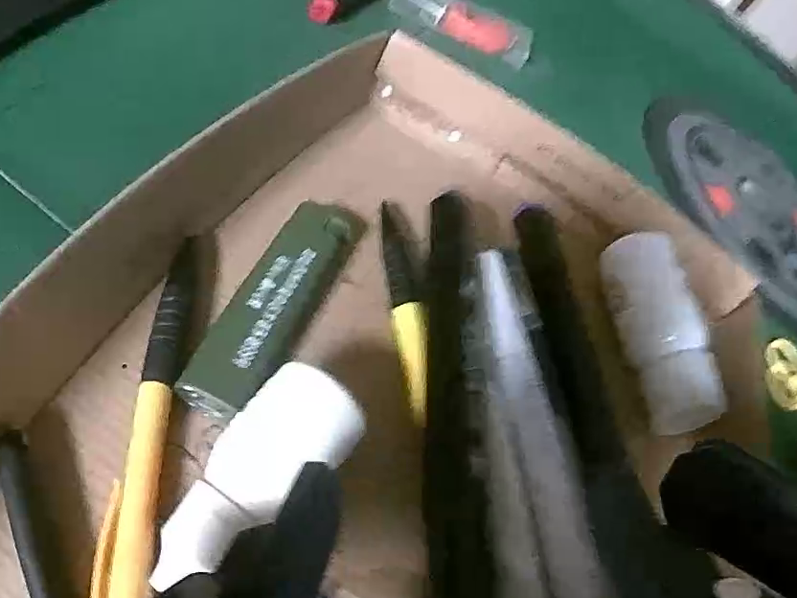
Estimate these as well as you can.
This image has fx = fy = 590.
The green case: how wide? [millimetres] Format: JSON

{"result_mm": 23}

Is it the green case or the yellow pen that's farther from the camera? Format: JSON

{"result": "green case"}

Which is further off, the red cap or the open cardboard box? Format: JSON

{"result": "red cap"}

